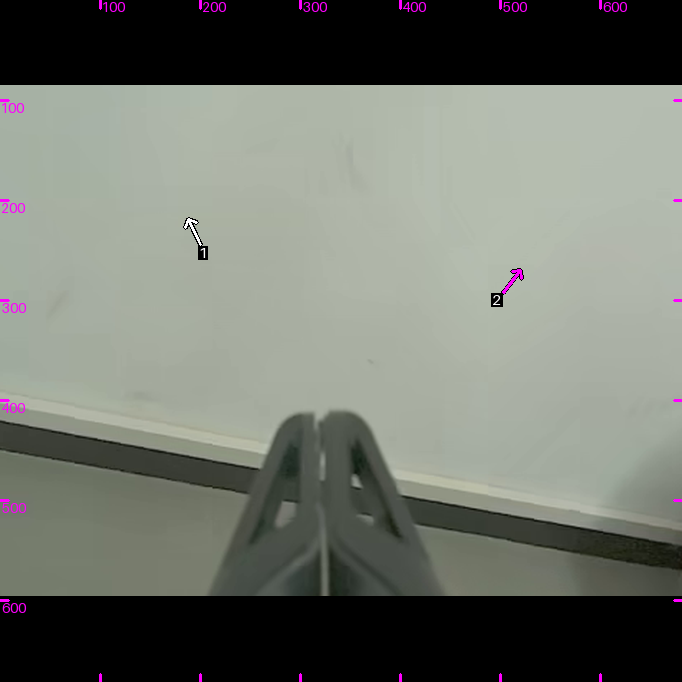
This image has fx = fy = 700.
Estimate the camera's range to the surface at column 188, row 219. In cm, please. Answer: about 56.8 cm
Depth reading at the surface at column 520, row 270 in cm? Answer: about 61.4 cm
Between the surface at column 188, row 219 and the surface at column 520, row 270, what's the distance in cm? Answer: about 28.4 cm
